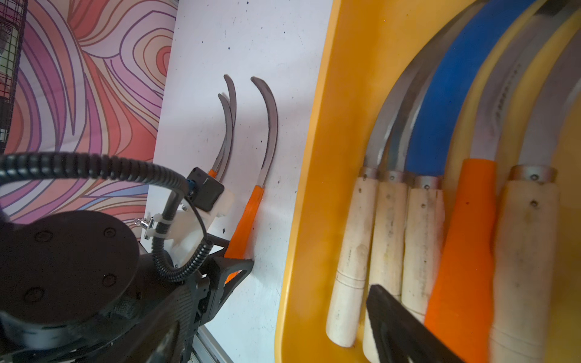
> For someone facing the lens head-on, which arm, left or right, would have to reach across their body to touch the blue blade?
right
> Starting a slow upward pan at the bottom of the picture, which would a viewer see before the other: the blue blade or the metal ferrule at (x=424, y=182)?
the metal ferrule
